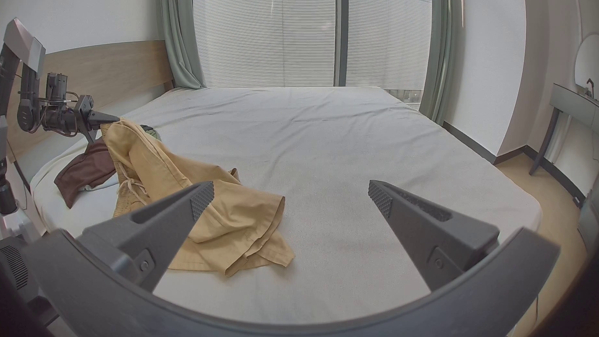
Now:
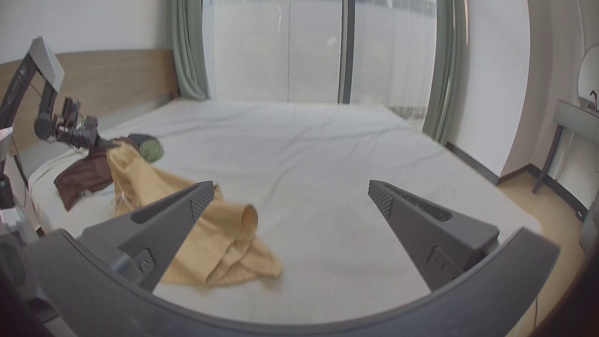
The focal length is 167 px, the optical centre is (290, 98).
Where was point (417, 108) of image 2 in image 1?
[413, 90]
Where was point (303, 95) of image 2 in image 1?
[298, 80]
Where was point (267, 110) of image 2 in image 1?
[263, 95]
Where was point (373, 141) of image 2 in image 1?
[370, 121]
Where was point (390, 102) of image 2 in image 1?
[387, 85]
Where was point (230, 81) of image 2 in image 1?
[225, 69]
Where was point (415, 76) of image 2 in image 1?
[410, 58]
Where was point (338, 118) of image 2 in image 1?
[335, 100]
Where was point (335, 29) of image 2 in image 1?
[329, 13]
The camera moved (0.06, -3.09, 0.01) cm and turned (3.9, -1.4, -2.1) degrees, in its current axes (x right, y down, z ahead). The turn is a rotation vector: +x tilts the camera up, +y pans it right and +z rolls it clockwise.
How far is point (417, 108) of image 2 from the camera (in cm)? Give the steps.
Same point in image 1: (413, 90)
Lens distortion: too large to triangulate
Depth by eye ~ 146.2 cm
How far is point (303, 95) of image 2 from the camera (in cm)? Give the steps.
Same point in image 1: (298, 80)
Lens distortion: small
With the camera's turn undone = (298, 80) rotated by (-3.9, 1.4, 2.1) degrees = (302, 92)
Parallax in y = 92 - 95 = -3 px, too small to triangulate
Depth by eye ~ 160.0 cm
